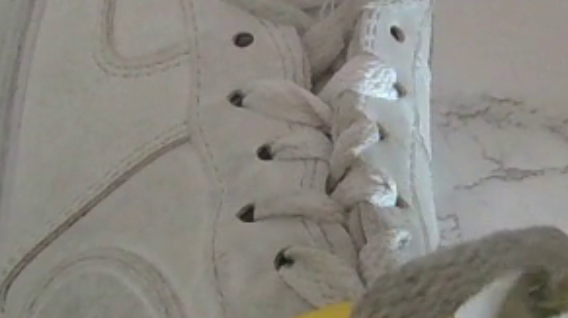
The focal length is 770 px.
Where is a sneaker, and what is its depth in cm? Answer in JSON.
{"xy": [207, 135], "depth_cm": 13.7}
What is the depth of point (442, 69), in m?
0.24
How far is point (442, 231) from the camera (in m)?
0.23
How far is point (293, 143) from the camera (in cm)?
13.0
